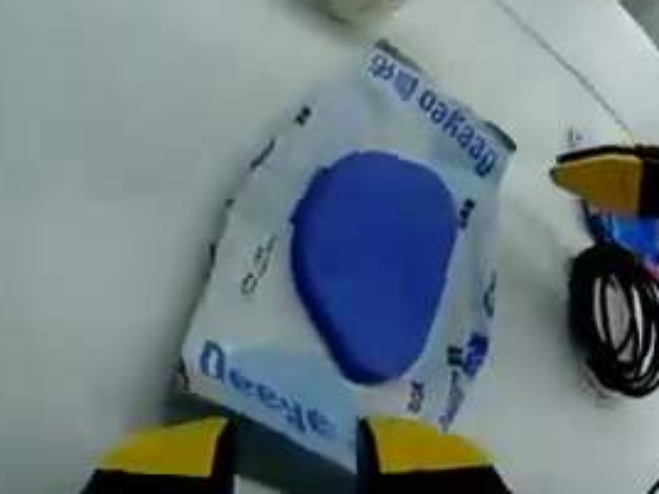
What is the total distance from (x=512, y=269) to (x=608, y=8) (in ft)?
2.59

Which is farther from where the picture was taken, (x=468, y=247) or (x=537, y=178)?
(x=537, y=178)

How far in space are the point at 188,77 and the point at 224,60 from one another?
0.02m

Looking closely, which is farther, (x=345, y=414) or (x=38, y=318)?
(x=345, y=414)

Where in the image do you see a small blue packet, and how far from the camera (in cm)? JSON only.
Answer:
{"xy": [633, 247], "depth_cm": 36.6}

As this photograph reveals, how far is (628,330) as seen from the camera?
0.32 metres

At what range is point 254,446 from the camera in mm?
166

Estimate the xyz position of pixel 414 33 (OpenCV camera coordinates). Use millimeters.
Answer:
(59, -143, 328)

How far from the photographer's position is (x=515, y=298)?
0.27 meters

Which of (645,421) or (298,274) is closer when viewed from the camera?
(298,274)

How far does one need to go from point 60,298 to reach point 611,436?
31.1 centimetres

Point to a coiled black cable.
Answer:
(623,330)

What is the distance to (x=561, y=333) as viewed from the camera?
28.4 cm

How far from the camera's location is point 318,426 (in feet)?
0.53

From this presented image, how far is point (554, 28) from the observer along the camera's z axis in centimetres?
51.7

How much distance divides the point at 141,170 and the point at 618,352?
12.07 inches

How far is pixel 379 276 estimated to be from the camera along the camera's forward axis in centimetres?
20.9

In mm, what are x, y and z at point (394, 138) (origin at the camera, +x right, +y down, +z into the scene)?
(32, -53, 251)

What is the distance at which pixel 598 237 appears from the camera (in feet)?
1.16
